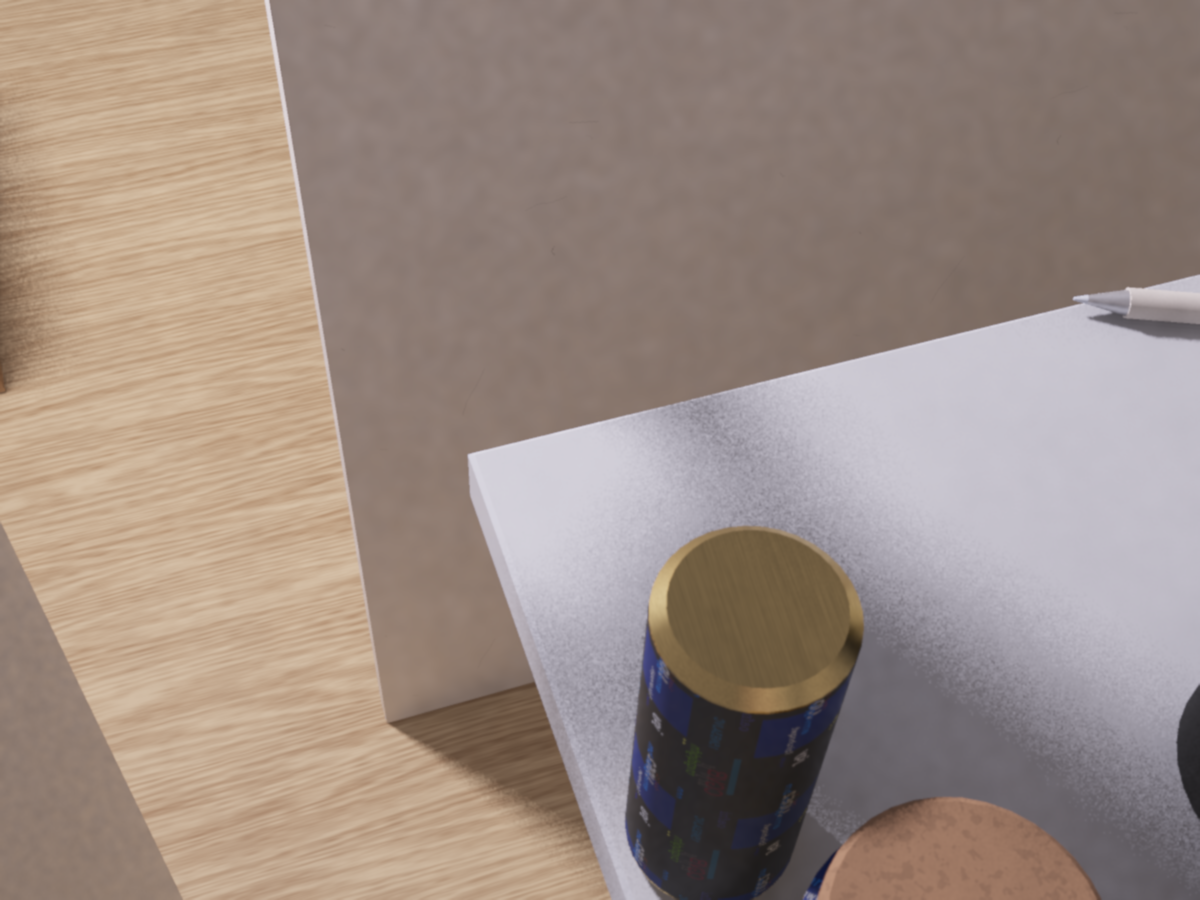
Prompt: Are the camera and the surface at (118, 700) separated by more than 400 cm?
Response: No

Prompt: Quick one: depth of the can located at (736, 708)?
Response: The depth is 36.9 cm.

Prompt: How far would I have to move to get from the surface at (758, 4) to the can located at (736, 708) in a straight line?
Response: roughly 64.2 cm

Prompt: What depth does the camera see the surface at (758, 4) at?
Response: Around 92.1 cm.

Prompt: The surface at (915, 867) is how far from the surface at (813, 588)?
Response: I'd say 7.0 cm.

